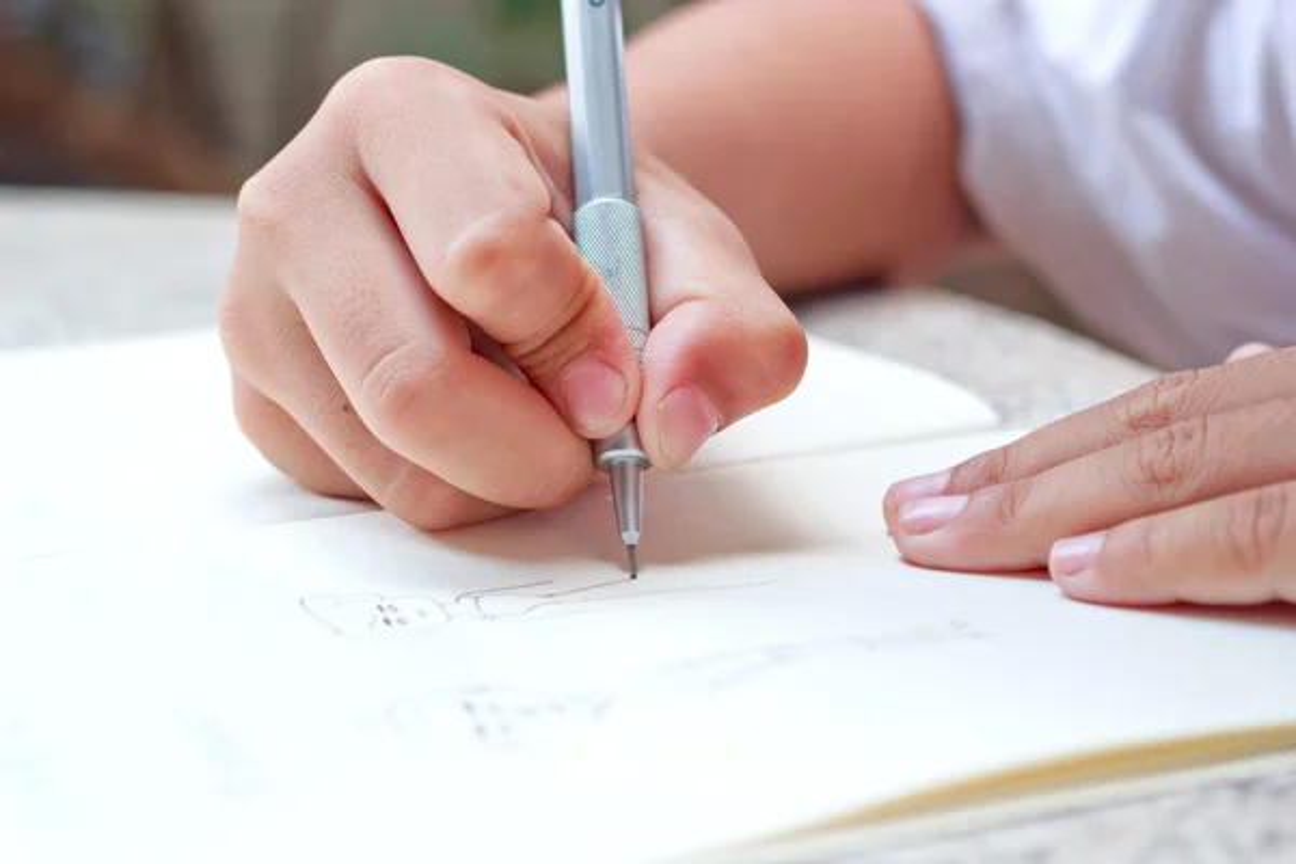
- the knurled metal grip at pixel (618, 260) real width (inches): 0.3
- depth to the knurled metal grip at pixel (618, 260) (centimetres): 30.8
